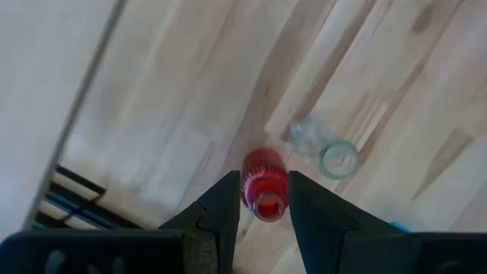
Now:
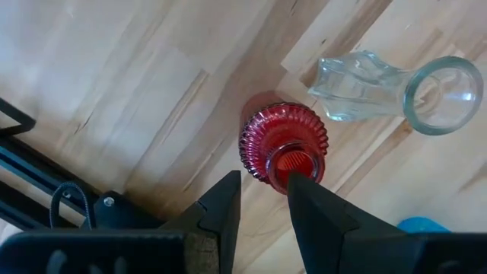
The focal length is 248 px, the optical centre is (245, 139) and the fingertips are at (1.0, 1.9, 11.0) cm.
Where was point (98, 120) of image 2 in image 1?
[145, 185]
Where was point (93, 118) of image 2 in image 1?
[142, 184]
